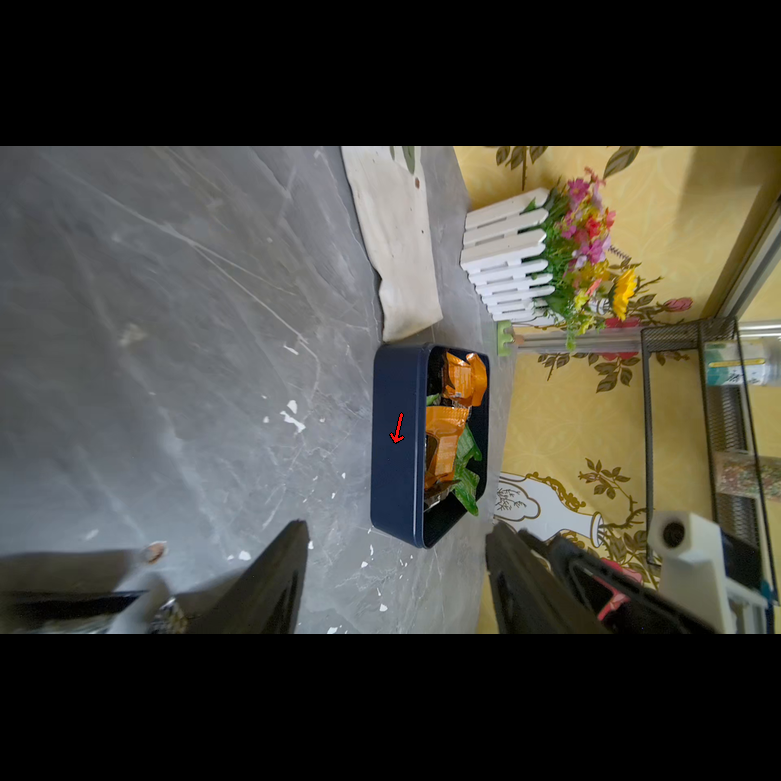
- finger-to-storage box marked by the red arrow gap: 16.3 cm
